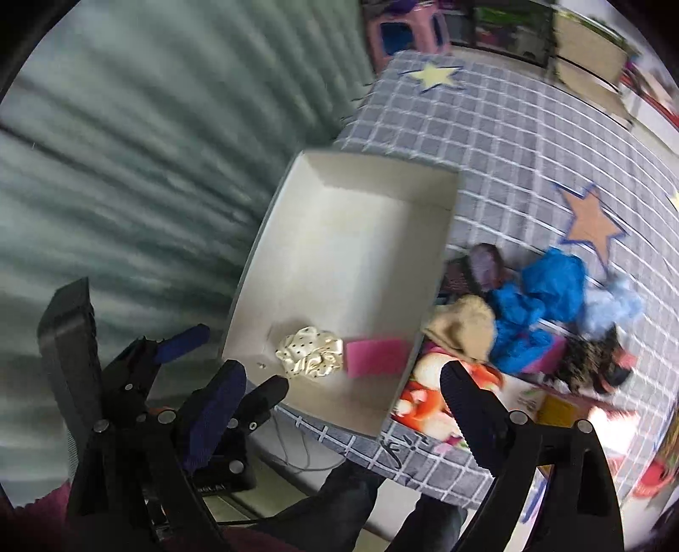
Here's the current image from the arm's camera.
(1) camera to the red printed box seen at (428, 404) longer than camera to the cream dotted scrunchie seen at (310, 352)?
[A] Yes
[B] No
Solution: [B] No
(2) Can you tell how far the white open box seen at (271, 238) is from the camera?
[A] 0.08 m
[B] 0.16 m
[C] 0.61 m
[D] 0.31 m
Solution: [D] 0.31 m
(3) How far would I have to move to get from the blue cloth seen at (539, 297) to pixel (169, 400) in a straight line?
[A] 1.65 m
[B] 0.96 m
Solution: [B] 0.96 m
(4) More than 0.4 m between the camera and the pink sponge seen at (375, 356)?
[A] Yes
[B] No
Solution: [B] No
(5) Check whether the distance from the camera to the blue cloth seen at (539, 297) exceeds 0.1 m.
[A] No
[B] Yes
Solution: [B] Yes
